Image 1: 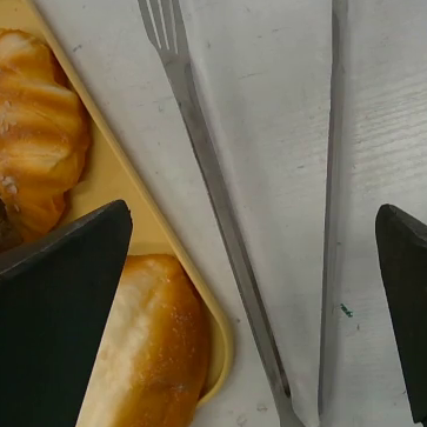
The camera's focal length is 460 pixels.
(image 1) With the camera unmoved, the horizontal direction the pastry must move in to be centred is right.
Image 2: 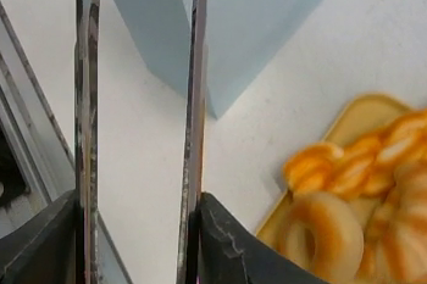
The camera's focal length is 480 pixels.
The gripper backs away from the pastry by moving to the left.
